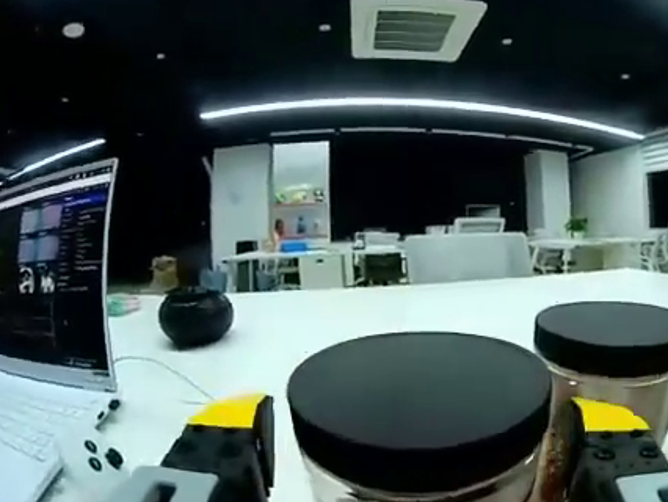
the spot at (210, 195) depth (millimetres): 5182
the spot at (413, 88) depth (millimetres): 3282
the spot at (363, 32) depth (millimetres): 2123
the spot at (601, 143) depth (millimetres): 4234
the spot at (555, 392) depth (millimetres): 105
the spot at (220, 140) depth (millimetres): 5040
